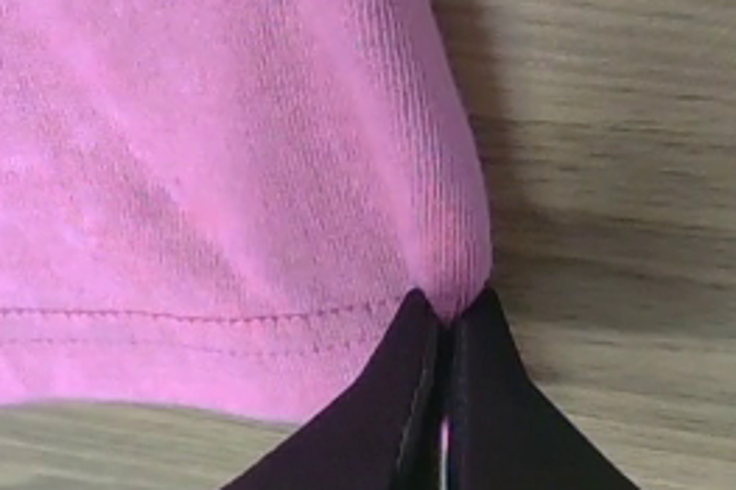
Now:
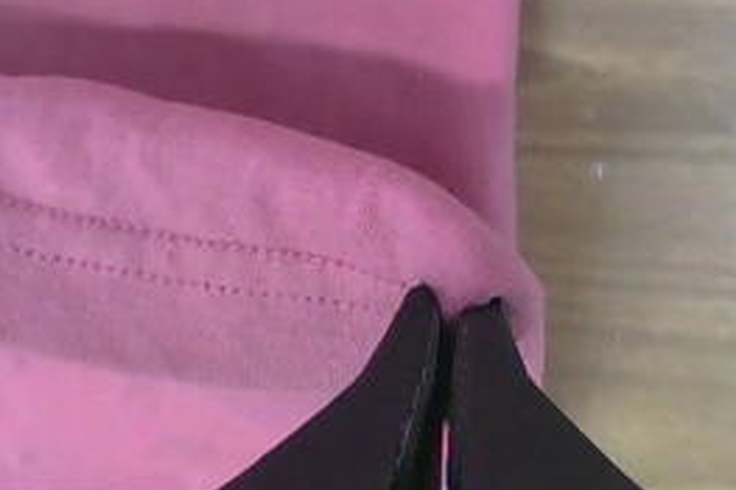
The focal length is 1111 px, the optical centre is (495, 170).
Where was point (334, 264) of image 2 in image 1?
moved
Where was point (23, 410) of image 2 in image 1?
out of view
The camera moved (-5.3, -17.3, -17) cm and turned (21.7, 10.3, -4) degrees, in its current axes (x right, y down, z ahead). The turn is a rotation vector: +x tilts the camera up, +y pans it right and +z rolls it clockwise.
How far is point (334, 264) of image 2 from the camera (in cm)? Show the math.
Same point in image 1: it moved, so can't triangulate
Depth ≈ 15.5 cm
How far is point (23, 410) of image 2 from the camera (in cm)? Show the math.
Same point in image 1: out of view, so can't triangulate
Depth ≈ 22.3 cm
